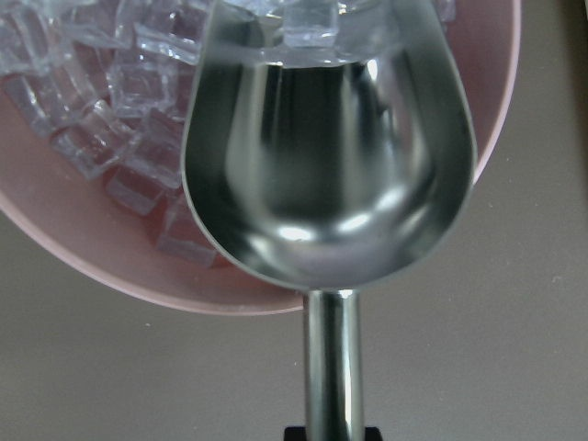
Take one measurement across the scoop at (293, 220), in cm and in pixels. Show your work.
Real size: about 8.5 cm
Edges: (198, 221), (453, 220)
Apparent size = sqrt((453 - 198)^2 + (221 - 220)^2) = 255 px
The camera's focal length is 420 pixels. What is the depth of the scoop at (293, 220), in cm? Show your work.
Depth = focal length * real size / apparent size = 420 * 8.5 / 255 = 14.0 cm
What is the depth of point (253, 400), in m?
0.237
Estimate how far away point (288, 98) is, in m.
0.158
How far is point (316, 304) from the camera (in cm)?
11.5
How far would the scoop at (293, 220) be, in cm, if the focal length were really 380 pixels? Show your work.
Depth = focal length * real size / apparent size = 380 * 8.5 / 255 = 12.7 cm
